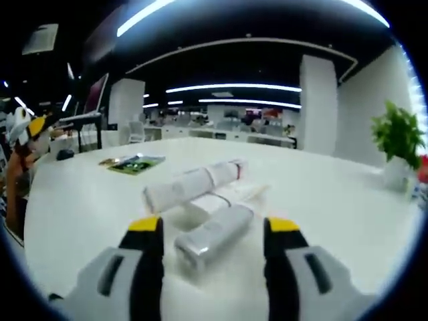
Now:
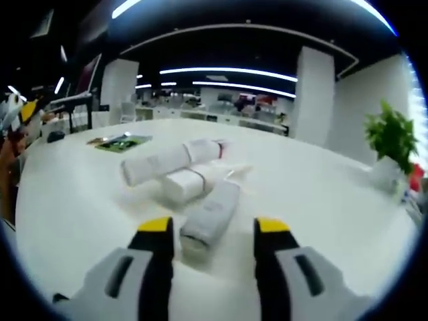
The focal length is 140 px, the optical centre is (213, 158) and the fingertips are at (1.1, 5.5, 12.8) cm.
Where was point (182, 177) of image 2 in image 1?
[207, 202]
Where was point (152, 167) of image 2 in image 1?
[175, 193]
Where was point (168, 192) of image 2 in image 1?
[193, 218]
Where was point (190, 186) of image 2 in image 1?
[215, 212]
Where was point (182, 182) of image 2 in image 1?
[207, 207]
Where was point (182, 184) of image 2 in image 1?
[208, 209]
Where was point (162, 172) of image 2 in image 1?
[186, 199]
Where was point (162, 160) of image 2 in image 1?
[185, 186]
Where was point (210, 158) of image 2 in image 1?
[230, 180]
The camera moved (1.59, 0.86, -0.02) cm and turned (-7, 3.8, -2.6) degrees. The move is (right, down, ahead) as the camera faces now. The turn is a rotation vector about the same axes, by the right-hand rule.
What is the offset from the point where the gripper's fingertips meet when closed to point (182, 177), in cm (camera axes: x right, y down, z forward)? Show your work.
In image 1: (207, 202)
Lens distortion: small
Corrected for the turn = (207, 202) rotated by (7, -3.8, 2.6) degrees = (196, 183)
Parallax in x = 196 - 182 = 14 px
Pixels from centre = 196 - 213 = -17 px
Depth = (focal length * move right - pixels from centre * move ahead) / parallax = (140 * 1.59 - (-17) * (-0.02)) / 14 = (222.6 - 0.34) / 14 = 222.26 / 14 = 15.9 cm
Right of the camera = (x - centre x) * depth / focal length = (182 - 213) * 15.9 / 140 = -3.5 cm
Down from the camera = (y - centre y) * depth / focal length = (177 - 158) * 15.9 / 140 = 2.2 cm
From the fingertips = (right, down, depth) - fingertips = (-3.5, 2.2, 15.9) - (1.1, 5.5, 12.8) = (-4.6, -3.3, 3.1) cm
Is that point where the fingertips would close? no
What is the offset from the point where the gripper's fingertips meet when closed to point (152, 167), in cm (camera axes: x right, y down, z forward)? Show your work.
In image 1: (175, 193)
Lens distortion: too large to triangulate
Depth ~ 14.0 cm
Right of the camera ~ -6.5 cm
Down from the camera ~ 0.9 cm
From the fingertips = (right, down, depth) - fingertips = (-6.5, 0.9, 14.0) - (1.1, 5.5, 12.8) = (-7.6, -4.6, 1.2) cm
Is that point where the fingertips would close? no
